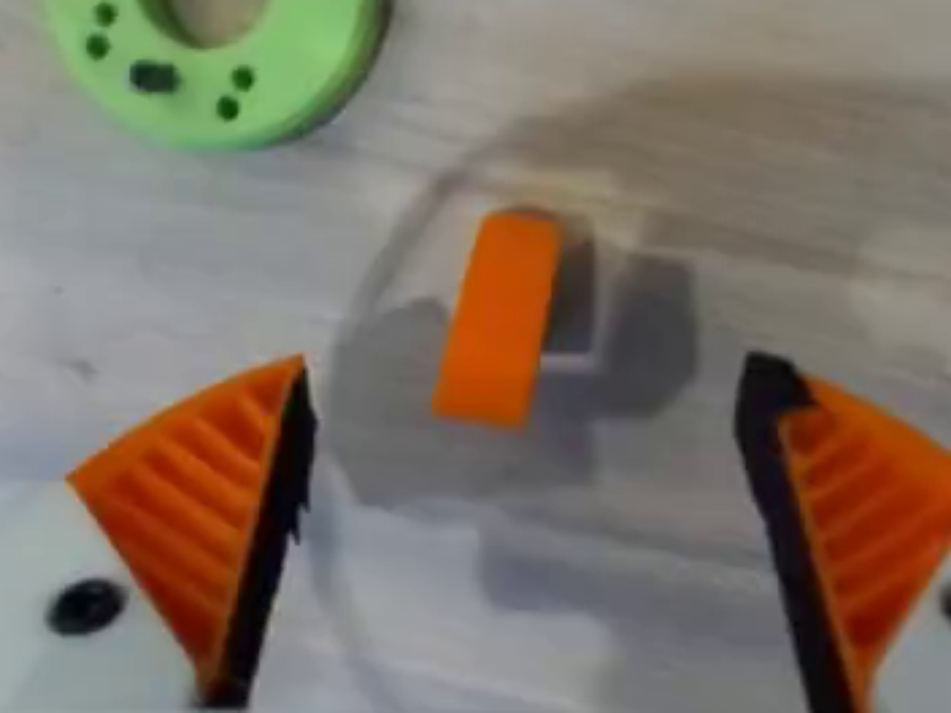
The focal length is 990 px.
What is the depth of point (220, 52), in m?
0.259
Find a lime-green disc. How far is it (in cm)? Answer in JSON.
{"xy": [230, 95], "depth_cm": 26.1}
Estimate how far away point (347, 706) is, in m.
0.307
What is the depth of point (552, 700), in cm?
30.3
